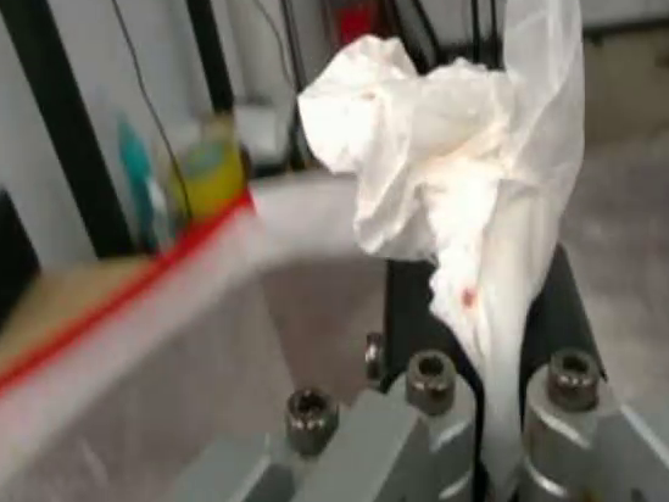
Guess how far the point at (656, 7) is from the lens. I need it in m. Leave out the unit. 2.72
Guess how far the point at (538, 149) is from the lens. I need it in m. Leave out the unit. 0.11
Guess how far the point at (540, 412) is from the lens. I need it in m. Leave out the unit. 0.09
Guess how far the point at (325, 6) is from the lens. I need it in m. Leave out the unit. 2.44
Guess how far the point at (444, 116) is from the lens. I need it in m. Leave out the unit. 0.12
Guess how far the point at (143, 33) is from the lens. I need it in m. Leave out the unit. 1.26
Tell me the distance from the viewpoint to the point at (641, 21). I need it in m. Leave out the unit. 2.77
